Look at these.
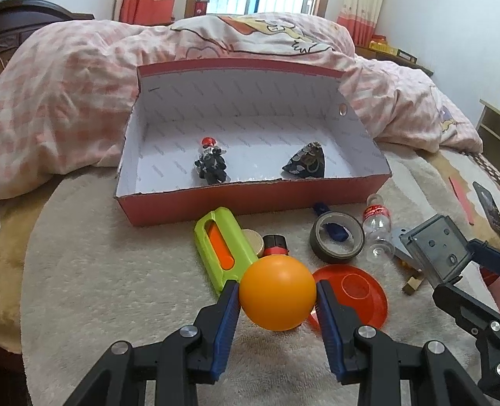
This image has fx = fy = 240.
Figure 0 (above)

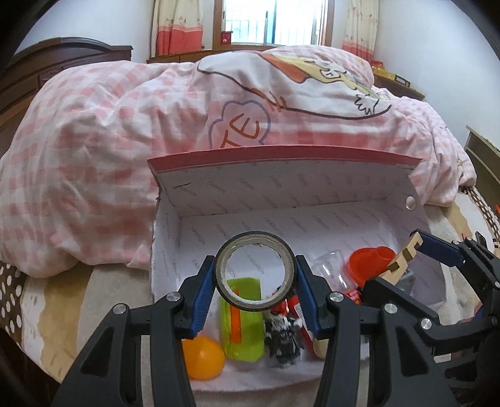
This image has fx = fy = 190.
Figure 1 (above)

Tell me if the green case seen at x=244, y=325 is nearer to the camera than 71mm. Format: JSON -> {"answer": false}
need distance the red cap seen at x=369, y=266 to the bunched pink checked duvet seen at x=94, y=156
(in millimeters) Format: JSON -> {"answer_mm": 282}
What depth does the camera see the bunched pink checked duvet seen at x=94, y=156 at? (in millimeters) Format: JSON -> {"answer_mm": 130}
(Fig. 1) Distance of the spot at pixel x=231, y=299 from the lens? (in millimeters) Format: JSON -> {"answer_mm": 99}
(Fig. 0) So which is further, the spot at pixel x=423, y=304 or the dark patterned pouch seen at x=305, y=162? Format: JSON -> {"answer": "dark patterned pouch seen at x=305, y=162"}
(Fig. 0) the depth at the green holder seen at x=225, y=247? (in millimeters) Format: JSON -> {"answer_mm": 178}
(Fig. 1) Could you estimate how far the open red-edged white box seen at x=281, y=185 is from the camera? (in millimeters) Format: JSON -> {"answer_mm": 177}
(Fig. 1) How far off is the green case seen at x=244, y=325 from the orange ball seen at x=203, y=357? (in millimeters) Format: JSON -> {"answer_mm": 41}
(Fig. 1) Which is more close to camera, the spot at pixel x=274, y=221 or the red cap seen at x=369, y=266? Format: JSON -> {"answer": "red cap seen at x=369, y=266"}
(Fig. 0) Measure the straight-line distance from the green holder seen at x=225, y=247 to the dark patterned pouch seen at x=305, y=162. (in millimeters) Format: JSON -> {"answer_mm": 135}
